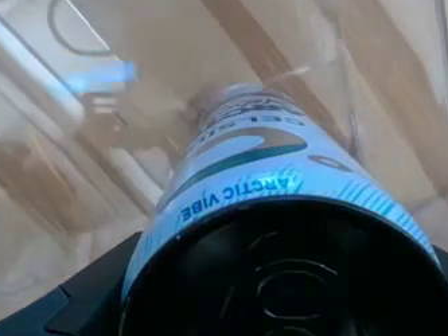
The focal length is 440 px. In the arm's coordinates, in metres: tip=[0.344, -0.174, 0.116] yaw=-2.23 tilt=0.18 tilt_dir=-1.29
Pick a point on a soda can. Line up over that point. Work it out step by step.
Soda can: pixel (259, 194)
Where the gripper would land: (269, 247)
Error right in the picture ≈ -0.010 m
Error up in the picture ≈ 0.025 m
Picture right, in the arm's axes = (cos(yaw), sin(yaw)) = (cos(-2.23), sin(-2.23)) = (-0.612, -0.790)
Picture up, in the arm's axes = (-sin(yaw), cos(yaw)) = (0.790, -0.612)
Move = error right × picture right + error up × picture up = -0.010 × (-0.612, -0.790) + 0.025 × (0.790, -0.612) = (0.026, -0.007) m
New position = tip + move = (0.344, -0.174) + (0.026, -0.007) = (0.370, -0.181) m
Length of the move = √(0.026² + (-0.007)²) = 0.027 m
Lined up already (within 0.02 m)? 0.027 ≥ 0.02, so no
